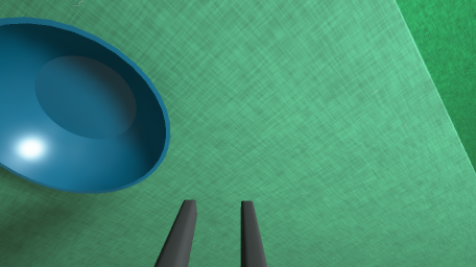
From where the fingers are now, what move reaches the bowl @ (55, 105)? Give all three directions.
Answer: Should be 12.7 cm left, 2.8 cm up and 7.6 cm forward.
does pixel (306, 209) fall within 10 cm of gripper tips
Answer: no
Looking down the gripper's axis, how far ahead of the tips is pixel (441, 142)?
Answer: 11.8 cm more.
